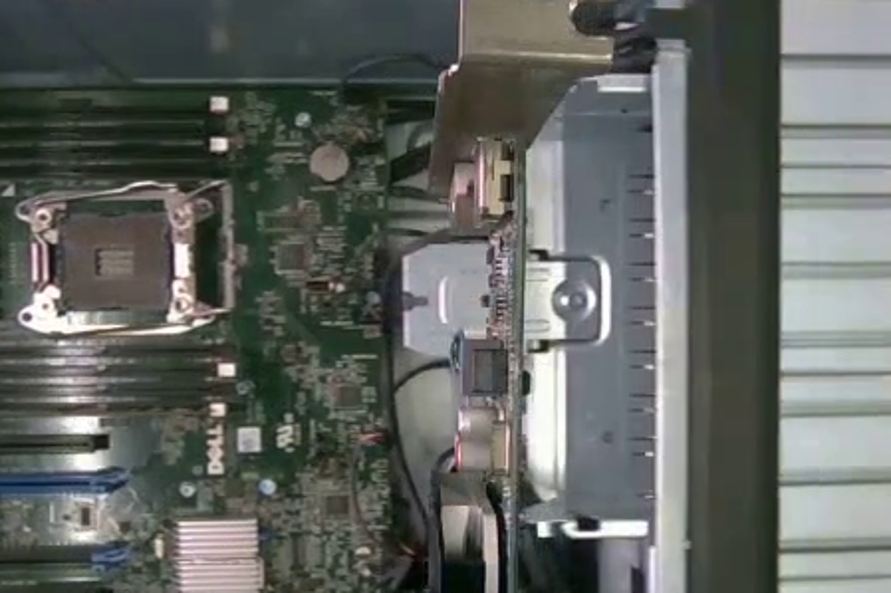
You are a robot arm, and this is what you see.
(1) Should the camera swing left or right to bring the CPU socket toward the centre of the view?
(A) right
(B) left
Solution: B
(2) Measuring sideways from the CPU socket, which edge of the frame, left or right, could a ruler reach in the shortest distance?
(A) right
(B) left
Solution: B
